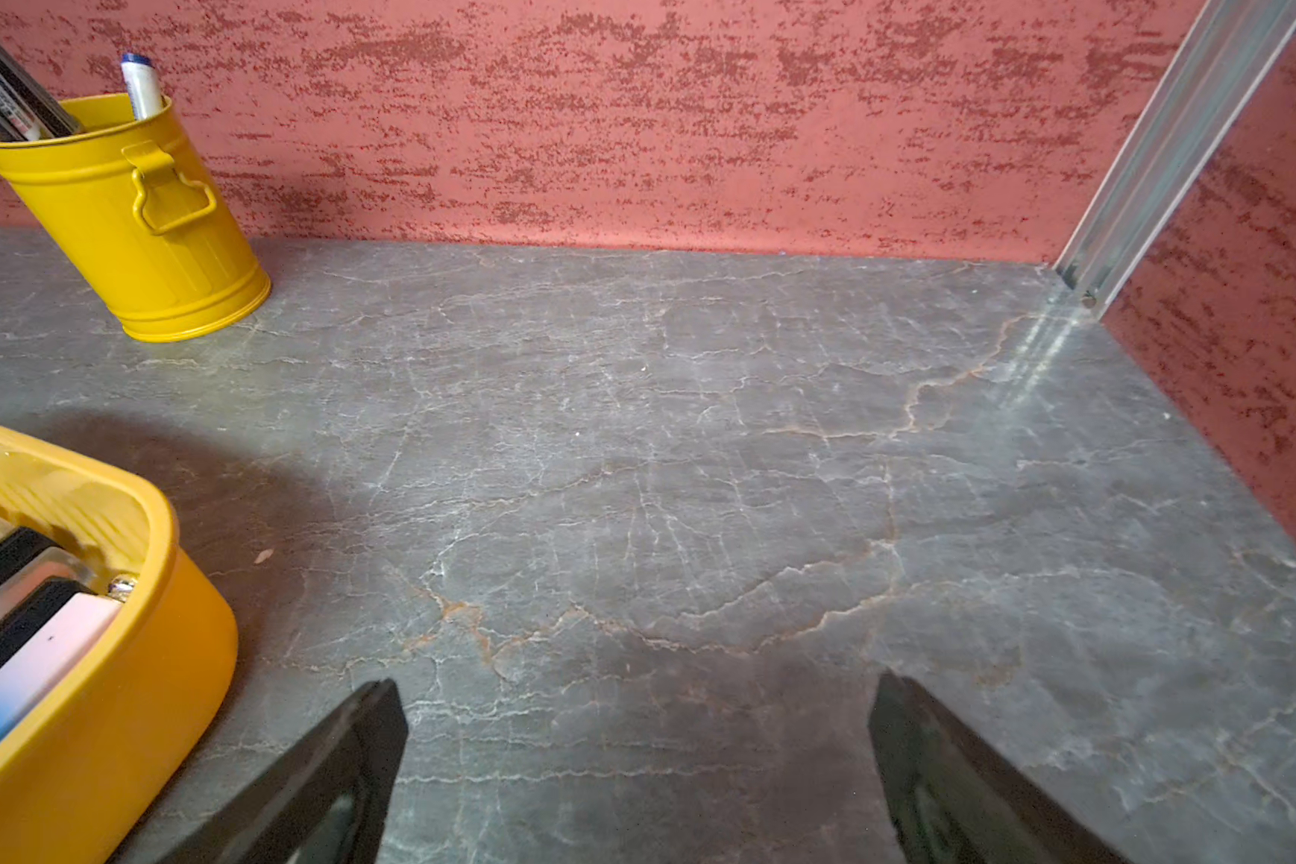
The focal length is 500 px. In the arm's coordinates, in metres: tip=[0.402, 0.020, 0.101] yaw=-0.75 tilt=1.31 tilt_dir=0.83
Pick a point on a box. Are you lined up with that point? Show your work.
Box: pixel (119, 685)
Spot straight below the gripper: (644, 834)
Gap right in the image: about -0.139 m
Gap up in the image: about 0.019 m
Image right, in the arm's axes = (cos(yaw), sin(yaw)) = (cos(-0.75), sin(-0.75)) = (0.732, -0.682)
Image up, in the arm's axes = (-sin(yaw), cos(yaw)) = (0.682, 0.732)
Move = gap right * image right + gap up * image up = -0.139 * (0.732, -0.682) + 0.019 * (0.682, 0.732) = (-0.089, 0.109) m
New position = tip + move = (0.402, 0.020) + (-0.089, 0.109) = (0.313, 0.129) m
Distance to move = sqrt((-0.089)^2 + 0.109^2) = 0.141 m
Lined up (within 0.02 m)? 0.141 >= 0.02, so no
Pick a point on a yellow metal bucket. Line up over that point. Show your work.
Yellow metal bucket: pixel (143, 220)
Spot straight below the gripper: (644, 834)
Gap right in the image: about -0.282 m
Gap up in the image: about 0.248 m
Image right, in the arm's axes = (cos(yaw), sin(yaw)) = (cos(-0.75), sin(-0.75)) = (0.732, -0.682)
Image up, in the arm's axes = (-sin(yaw), cos(yaw)) = (0.682, 0.732)
Move = gap right * image right + gap up * image up = -0.282 * (0.732, -0.682) + 0.248 * (0.682, 0.732) = (-0.037, 0.374) m
New position = tip + move = (0.402, 0.020) + (-0.037, 0.374) = (0.365, 0.394) m
Distance to move = sqrt((-0.037)^2 + 0.374^2) = 0.376 m
Lined up to begin with (within 0.02 m)? 0.376 >= 0.02, so no
